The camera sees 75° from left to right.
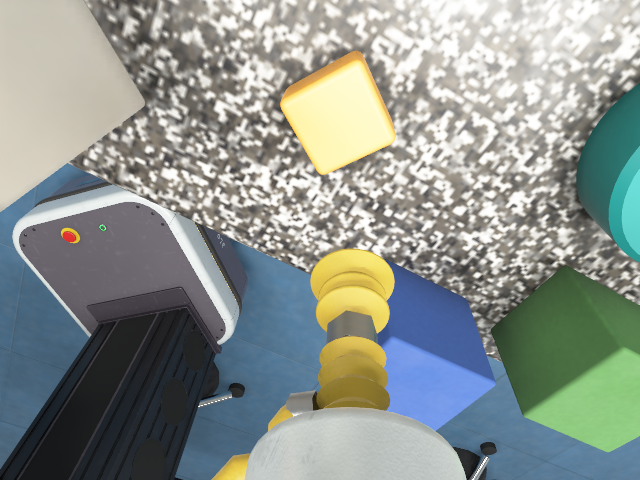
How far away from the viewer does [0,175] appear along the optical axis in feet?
0.517

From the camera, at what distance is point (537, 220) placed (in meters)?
0.318

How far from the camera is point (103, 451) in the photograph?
84.6 centimetres

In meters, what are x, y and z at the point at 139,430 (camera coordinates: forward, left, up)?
(0.898, 0.390, -0.412)

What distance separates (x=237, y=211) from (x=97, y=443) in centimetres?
80.6

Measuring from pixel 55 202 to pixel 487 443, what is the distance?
6.523ft

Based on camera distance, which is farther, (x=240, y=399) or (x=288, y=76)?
(x=240, y=399)

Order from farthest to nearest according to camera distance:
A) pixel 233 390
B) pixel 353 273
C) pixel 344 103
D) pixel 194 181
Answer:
pixel 233 390 → pixel 194 181 → pixel 344 103 → pixel 353 273

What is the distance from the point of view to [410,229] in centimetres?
32.9

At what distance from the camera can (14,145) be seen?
16.7cm

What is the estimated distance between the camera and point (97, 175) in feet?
1.046

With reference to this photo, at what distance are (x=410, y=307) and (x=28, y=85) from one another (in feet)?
0.854

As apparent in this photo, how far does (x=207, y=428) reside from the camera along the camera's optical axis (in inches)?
78.86

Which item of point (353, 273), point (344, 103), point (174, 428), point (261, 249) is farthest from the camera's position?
point (174, 428)

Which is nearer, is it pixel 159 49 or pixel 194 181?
pixel 159 49

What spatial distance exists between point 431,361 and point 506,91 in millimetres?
183

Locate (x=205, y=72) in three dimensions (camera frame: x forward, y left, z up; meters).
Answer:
(0.270, 0.074, 0.109)

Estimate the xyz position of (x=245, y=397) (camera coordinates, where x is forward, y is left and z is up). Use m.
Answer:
(1.846, 0.331, -0.700)

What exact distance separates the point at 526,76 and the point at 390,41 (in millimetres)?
89

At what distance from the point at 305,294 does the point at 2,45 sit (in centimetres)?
133.9

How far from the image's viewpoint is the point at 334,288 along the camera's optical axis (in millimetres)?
109

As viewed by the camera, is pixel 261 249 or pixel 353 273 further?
pixel 261 249

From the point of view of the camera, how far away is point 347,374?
0.090 m
